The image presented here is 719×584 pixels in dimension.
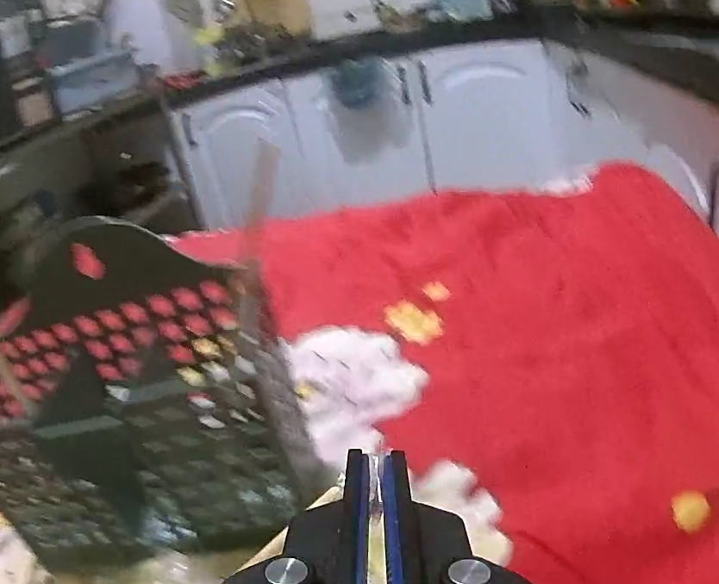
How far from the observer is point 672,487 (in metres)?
0.200

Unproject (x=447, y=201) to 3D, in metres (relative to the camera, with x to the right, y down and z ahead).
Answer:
(0.095, -0.099, 0.568)

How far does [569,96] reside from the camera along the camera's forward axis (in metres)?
1.212

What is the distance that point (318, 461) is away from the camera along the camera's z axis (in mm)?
277

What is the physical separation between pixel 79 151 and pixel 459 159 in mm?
1374

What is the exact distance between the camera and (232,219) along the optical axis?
1899mm

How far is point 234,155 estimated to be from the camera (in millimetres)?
1766

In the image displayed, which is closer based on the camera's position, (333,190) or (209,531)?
(209,531)

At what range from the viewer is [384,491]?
0.105 meters

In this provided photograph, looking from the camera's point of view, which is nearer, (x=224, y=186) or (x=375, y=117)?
(x=375, y=117)

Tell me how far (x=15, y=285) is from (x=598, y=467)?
1.337 m

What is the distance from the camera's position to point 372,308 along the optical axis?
410 millimetres

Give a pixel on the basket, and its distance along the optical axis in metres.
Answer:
[121, 401], 0.192 metres

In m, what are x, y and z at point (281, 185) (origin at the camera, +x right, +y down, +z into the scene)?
(-0.271, -0.372, 1.806)

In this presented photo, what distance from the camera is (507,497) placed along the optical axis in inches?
9.04

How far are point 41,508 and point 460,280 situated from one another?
332 millimetres

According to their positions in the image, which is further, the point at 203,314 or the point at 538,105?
the point at 538,105

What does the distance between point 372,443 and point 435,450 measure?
3.8cm
